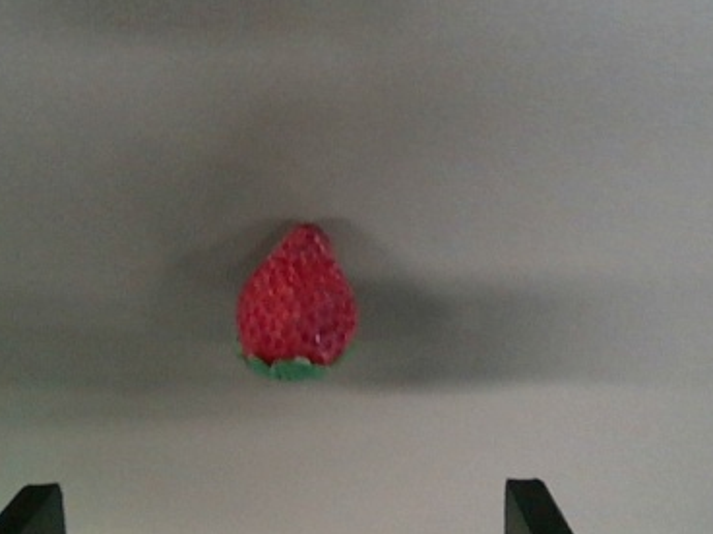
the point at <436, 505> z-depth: 23.9 centimetres.
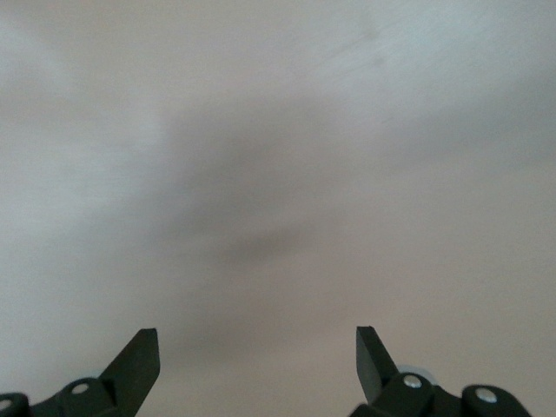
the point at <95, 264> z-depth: 38.8 centimetres.
